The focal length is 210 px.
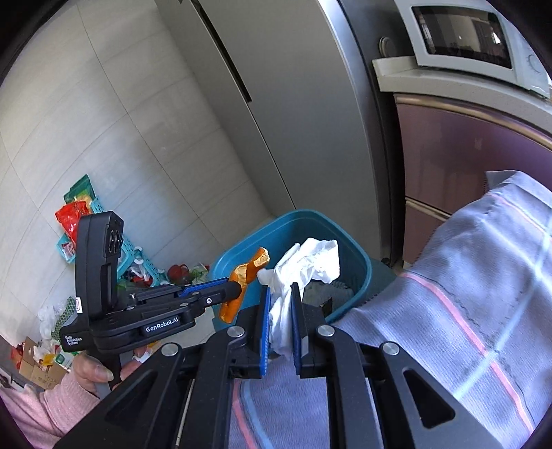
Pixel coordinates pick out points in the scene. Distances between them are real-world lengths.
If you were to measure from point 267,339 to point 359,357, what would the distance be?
0.123ft

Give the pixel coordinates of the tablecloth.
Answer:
[466, 311]

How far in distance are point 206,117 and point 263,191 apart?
22.70 inches

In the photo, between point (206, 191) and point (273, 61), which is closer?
point (273, 61)

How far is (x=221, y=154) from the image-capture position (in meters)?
1.167

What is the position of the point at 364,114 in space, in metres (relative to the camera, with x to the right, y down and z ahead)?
(0.206, -0.295, 0.410)

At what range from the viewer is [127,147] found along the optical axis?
2.816 feet

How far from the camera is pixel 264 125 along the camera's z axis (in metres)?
0.767

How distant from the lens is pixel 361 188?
0.600 meters

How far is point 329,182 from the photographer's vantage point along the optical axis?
0.709 metres

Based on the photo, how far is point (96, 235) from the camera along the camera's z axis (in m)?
0.110

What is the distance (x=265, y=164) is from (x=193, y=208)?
53.6cm

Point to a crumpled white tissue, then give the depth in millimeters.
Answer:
(304,266), 140 millimeters

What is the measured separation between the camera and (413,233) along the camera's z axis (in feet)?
2.043

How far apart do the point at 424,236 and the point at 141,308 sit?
2.450 ft

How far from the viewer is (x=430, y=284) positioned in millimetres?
121

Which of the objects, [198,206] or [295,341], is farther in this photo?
[198,206]

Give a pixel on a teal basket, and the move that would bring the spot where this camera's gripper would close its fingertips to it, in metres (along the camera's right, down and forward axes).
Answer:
(128, 252), offset (-0.753, 0.031, 0.748)

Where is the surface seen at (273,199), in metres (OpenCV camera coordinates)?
(-0.022, -0.237, 1.262)
